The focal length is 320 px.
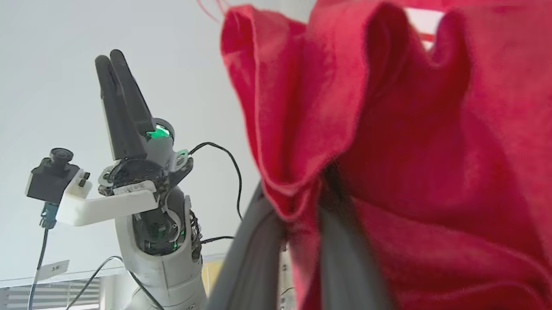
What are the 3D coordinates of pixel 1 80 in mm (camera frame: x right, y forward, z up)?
(-567, 667, 154)

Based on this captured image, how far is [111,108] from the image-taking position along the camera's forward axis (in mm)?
262

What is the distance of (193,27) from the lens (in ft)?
2.129

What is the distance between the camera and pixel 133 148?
0.268 m

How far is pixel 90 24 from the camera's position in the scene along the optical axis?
2.071 feet

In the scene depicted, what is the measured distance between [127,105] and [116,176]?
0.059 m

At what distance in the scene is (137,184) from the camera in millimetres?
278

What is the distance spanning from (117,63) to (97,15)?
46.1 centimetres

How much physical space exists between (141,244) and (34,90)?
0.556m

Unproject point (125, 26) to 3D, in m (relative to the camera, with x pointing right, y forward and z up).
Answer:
(-0.302, 0.638, 0.258)

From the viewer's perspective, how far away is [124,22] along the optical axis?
634 millimetres

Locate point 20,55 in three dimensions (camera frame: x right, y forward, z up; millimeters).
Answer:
(-516, 648, 201)

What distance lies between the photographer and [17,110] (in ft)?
2.275

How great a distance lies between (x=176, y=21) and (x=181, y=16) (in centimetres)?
1.4

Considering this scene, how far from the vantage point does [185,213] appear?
1.112ft

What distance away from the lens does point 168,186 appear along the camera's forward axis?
0.307m

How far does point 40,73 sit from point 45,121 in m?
0.106
